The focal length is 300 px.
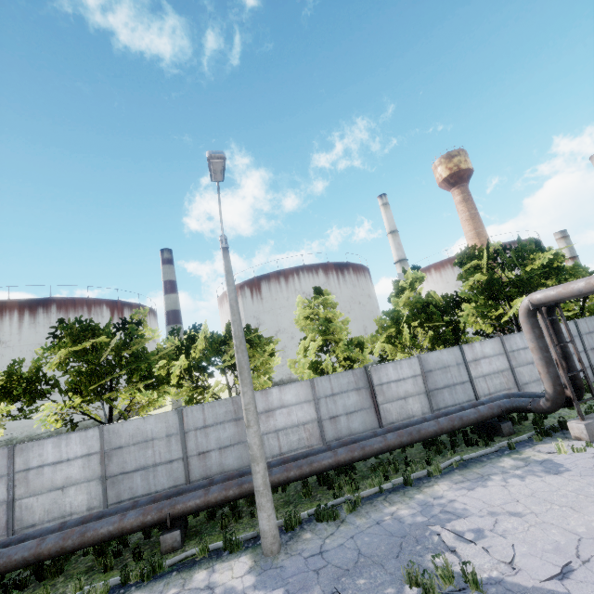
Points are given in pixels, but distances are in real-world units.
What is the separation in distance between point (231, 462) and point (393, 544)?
7.27 metres

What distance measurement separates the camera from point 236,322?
8.92 metres

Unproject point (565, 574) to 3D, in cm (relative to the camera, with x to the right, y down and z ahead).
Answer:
(478, 495, 529)

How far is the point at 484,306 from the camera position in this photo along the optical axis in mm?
19234

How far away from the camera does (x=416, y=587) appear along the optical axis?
5672 millimetres

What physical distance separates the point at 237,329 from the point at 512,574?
791cm

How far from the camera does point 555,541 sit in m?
6.11

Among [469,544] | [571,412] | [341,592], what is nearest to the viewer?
[341,592]

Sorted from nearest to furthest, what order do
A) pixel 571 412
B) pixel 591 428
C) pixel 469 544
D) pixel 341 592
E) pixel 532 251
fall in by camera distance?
pixel 341 592 < pixel 469 544 < pixel 591 428 < pixel 571 412 < pixel 532 251

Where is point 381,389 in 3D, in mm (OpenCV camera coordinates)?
(4133, 4494, 14453)

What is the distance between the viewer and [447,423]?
11.7 m

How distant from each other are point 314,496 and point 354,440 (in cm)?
248

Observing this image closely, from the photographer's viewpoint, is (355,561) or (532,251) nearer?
(355,561)

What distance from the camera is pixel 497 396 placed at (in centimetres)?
1377

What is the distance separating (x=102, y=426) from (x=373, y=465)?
10788mm

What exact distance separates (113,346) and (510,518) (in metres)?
15.0

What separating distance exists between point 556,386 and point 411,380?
556cm

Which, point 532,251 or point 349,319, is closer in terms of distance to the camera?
point 349,319

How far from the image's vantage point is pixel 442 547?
258 inches

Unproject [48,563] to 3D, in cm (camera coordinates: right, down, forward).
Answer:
(-794, 854, 950)

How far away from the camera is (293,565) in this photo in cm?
702

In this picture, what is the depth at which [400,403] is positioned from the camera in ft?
47.7

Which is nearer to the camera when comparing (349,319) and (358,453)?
(358,453)
